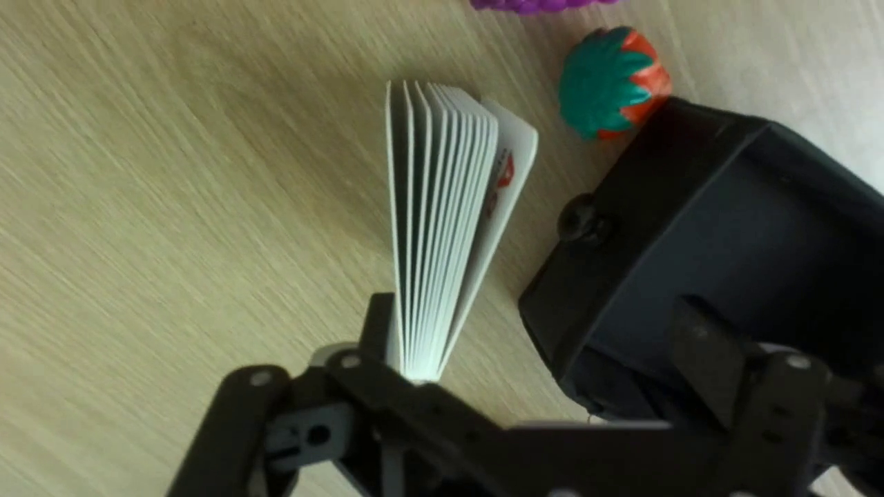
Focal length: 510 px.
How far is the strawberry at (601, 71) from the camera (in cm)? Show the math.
Actual span ≈ 4.2 cm
Edge pixels: (583, 38), (632, 127)
Apparent span = √((632 - 583)² + (127 - 38)²) = 102 px
Depth = focal length × actual span / apparent span = 510 × 4.2 / 102 = 21.0 cm
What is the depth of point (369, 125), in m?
0.238
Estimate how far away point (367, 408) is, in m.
0.099
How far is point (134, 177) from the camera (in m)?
0.239
